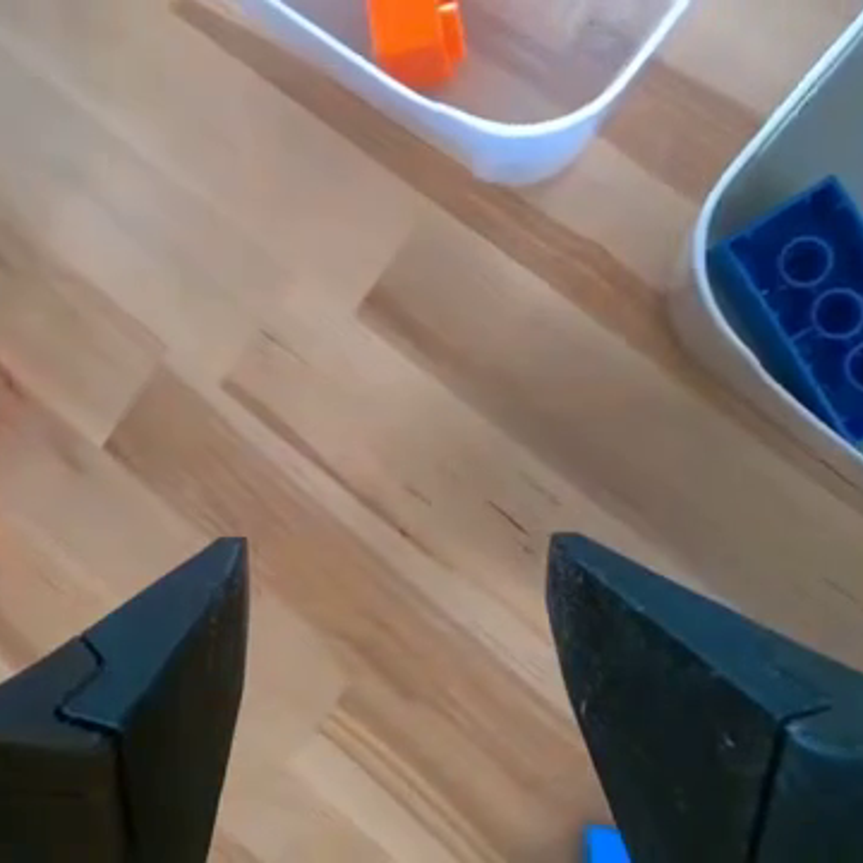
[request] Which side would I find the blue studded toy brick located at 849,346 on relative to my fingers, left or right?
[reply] right
